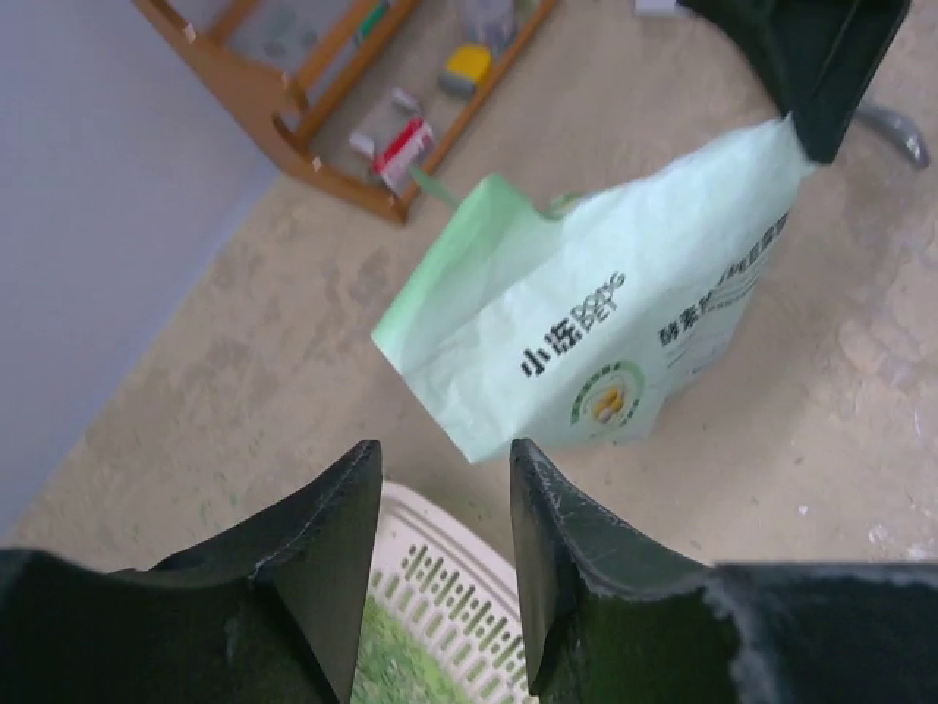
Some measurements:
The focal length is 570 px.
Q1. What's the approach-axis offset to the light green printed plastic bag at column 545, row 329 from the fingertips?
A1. Approx. 0.108 m.

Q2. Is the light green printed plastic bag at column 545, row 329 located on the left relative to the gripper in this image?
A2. No.

